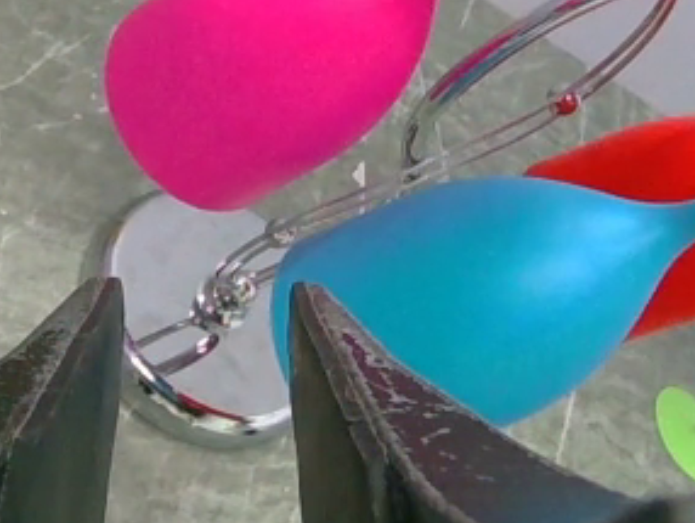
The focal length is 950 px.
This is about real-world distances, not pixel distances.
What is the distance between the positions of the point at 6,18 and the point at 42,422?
1.588 feet

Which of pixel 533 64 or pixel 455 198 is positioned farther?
pixel 533 64

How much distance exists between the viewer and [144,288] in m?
0.477

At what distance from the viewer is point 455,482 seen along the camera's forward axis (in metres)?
0.079

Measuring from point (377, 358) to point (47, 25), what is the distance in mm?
482

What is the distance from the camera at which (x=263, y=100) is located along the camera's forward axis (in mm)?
276

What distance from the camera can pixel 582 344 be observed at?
26.9cm

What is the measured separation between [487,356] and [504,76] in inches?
24.09

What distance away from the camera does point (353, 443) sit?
0.309 ft

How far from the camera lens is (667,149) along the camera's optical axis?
0.359 m

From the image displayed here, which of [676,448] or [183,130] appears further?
[676,448]

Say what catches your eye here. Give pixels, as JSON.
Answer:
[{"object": "silver wire wine glass rack", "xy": [198, 324]}]

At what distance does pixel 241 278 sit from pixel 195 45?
0.226m

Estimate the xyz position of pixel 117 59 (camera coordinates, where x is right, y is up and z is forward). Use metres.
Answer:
(-0.076, 0.067, 0.304)

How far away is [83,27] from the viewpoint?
0.554 metres

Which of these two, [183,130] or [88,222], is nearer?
[183,130]

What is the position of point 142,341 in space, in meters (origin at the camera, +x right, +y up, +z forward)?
(-0.101, -0.039, 0.462)

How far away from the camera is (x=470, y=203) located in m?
0.283
